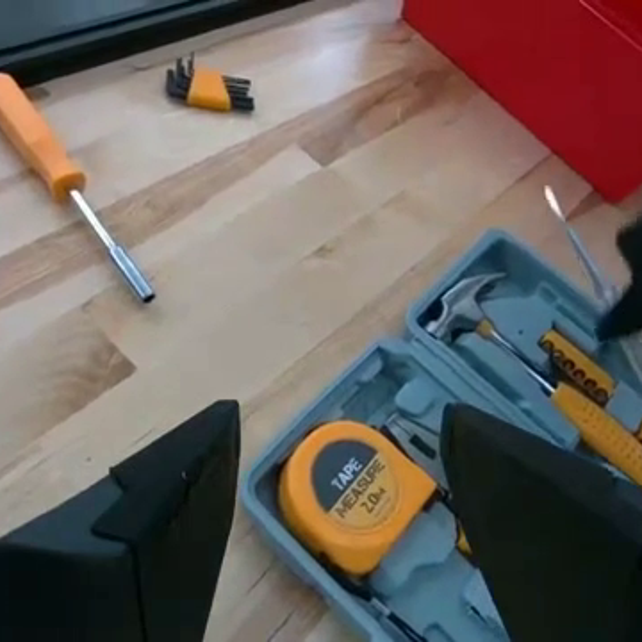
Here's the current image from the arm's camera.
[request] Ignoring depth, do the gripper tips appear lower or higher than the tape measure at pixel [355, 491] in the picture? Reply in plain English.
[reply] The gripper tips are higher in the picture.
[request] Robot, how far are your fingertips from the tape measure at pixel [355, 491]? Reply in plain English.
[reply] About 0.152 m from the tape measure at pixel [355, 491].
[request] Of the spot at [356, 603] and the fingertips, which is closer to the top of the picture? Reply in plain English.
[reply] The fingertips are nearer the top of the picture than the spot at [356, 603].
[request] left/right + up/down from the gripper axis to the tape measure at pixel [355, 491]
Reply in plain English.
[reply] To center the tape measure at pixel [355, 491] on the tool axis, the gripper moves 0.014 m to the right and 0.098 m down.
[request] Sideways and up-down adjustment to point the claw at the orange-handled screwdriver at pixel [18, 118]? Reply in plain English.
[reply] Approximately 0.168 m to the left and 0.055 m up.
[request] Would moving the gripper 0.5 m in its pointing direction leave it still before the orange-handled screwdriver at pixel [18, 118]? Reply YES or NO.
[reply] NO
